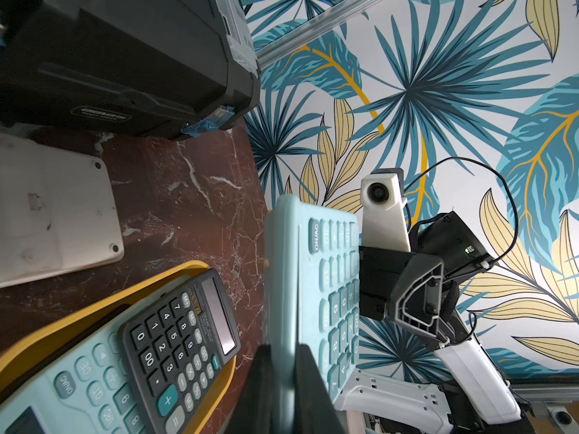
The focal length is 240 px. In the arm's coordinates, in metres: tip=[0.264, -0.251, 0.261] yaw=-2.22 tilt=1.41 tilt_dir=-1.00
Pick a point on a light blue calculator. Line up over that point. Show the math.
Light blue calculator: pixel (319, 323)
Spot straight below the gripper: (4, 388)
Gap right in the image ≈ 0.039 m
Gap up in the image ≈ 0.022 m
Image right, in the arm's axes = (cos(yaw), sin(yaw)) = (cos(-2.22), sin(-2.22)) = (-0.605, -0.797)
Image up, in the arm's axes = (-sin(yaw), cos(yaw)) = (0.797, -0.605)
Move = gap right * image right + gap up * image up = 0.039 * (-0.605, -0.797) + 0.022 * (0.797, -0.605) = (-0.006, -0.044) m
New position = tip + move = (0.264, -0.251) + (-0.006, -0.044) = (0.258, -0.295) m
Distance to move = sqrt((-0.006)^2 + (-0.044)^2) = 0.044 m
Lined up already (within 0.02 m)? 0.044 >= 0.02, so no
